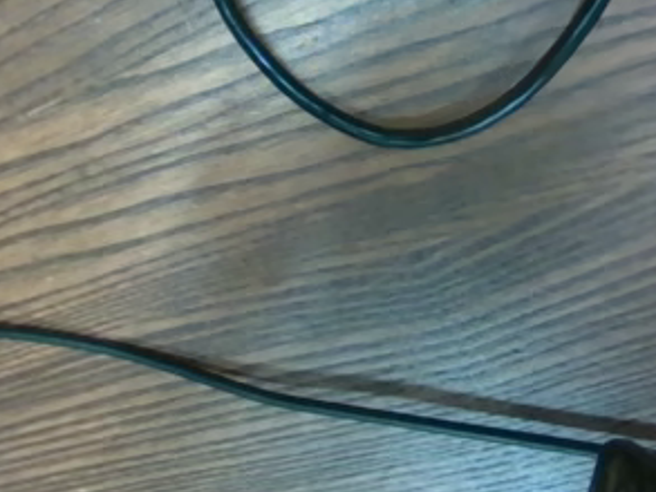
How distant is the spot at column 267, row 19 from the spot at column 269, row 450? Measure in mm.
The distance separating the spot at column 269, row 450 and the spot at column 267, row 19 is roughly 125 mm.

what is distance of the spot at column 175, row 486 to the camera
Measure in mm.
The camera is separated from the spot at column 175, row 486 by 228 mm.

How far is the spot at column 175, row 486 to the spot at column 298, row 137? Measure in mm.
The distance separating the spot at column 175, row 486 and the spot at column 298, row 137 is roughly 117 mm.

Estimate how far the spot at column 263, row 372 lies from the spot at column 247, row 14 in the physical scene. Measure in mm.
The 3D distance between the spot at column 247, row 14 and the spot at column 263, row 372 comes to 101 mm.

